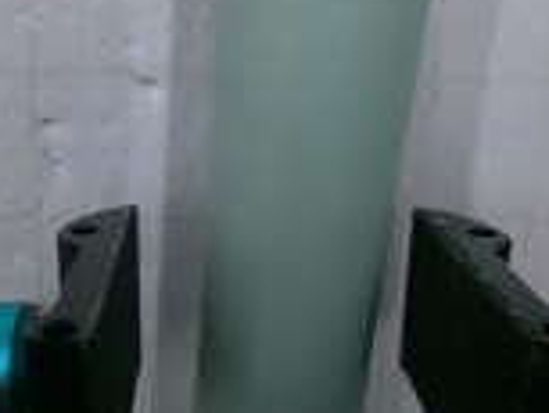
- closer: the point at (x=479, y=73) or the point at (x=220, y=210): the point at (x=220, y=210)
- the point at (x=349, y=299) distance to camera: 3.2 in
- range offset the point at (x=407, y=393) behind the point at (x=435, y=407): 1.4 in
- depth reading for the point at (x=471, y=206): 4.6 in
- camera-to-point at (x=471, y=249) distance: 3.3 in
